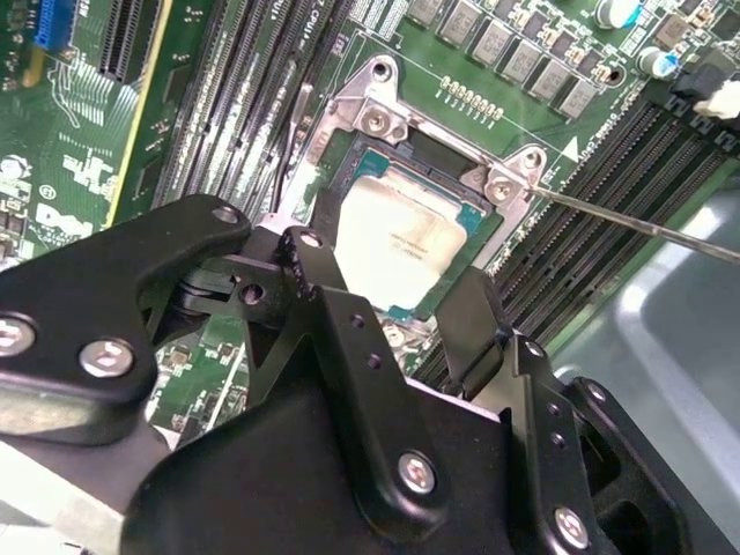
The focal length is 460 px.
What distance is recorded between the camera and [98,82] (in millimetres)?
139

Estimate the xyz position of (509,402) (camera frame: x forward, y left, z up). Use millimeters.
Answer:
(102, -31, -29)

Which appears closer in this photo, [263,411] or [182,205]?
[263,411]

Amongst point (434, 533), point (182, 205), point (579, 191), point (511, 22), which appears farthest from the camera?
point (579, 191)

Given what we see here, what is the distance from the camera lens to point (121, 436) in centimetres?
6.3

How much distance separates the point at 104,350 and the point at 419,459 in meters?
0.05

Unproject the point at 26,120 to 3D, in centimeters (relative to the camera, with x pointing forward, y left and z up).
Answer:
(14.5, 11.0, 4.9)

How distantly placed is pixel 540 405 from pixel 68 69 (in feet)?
0.53

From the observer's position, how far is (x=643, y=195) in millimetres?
153

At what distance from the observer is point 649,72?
13.2 centimetres

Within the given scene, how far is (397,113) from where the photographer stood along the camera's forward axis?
0.458 feet

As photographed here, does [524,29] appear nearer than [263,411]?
No

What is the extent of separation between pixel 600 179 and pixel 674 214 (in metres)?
0.04

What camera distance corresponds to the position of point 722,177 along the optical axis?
154mm

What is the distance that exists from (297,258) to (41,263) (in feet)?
0.16

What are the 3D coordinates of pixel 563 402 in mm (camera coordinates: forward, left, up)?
(101, -43, -28)

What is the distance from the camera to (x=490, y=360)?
0.12m

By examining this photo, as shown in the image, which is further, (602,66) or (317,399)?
(602,66)

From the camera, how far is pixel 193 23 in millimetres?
118

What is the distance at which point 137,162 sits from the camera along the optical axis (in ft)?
0.41

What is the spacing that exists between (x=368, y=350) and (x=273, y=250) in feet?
0.16

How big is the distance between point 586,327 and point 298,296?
0.14 m

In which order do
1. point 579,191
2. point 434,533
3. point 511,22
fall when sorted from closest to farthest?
point 434,533, point 511,22, point 579,191
